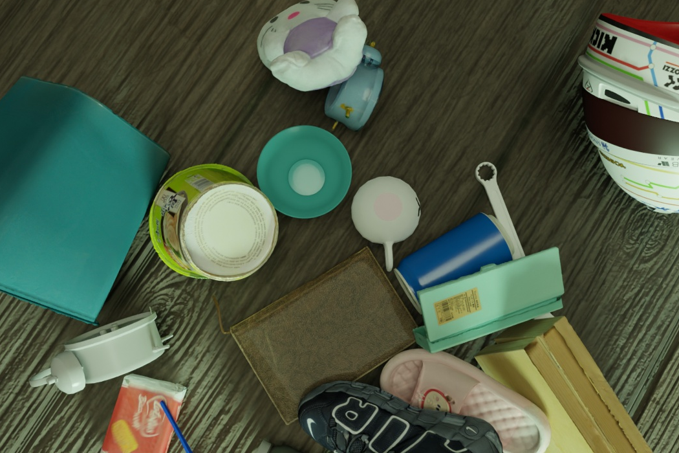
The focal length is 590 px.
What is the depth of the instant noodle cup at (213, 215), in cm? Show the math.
Edges: (148, 222), (278, 222)
True span ≈ 15.8 cm
Span in the image = 278 - 148 = 130 px
Depth = focal length × true span / span in the image = 590 × 15.8 / 130 = 71.7 cm
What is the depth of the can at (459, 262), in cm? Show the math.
Edges: (404, 290), (501, 232)
True span ≈ 14.8 cm
Span in the image = √((501 - 404)² + (290 - 232)²) = 113 px
Depth = focal length × true span / span in the image = 590 × 14.8 / 113 = 77.3 cm
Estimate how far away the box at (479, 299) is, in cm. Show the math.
Edges: (413, 331), (562, 276)
True span ≈ 19.9 cm
Span in the image = √((562 - 413)² + (331 - 276)²) = 159 px
Depth = focal length × true span / span in the image = 590 × 19.9 / 159 = 73.8 cm
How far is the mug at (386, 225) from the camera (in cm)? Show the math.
Edges: (385, 176), (388, 271)
True span ≈ 12.5 cm
Span in the image = √((388 - 385)² + (271 - 176)²) = 95 px
Depth = focal length × true span / span in the image = 590 × 12.5 / 95 = 77.6 cm
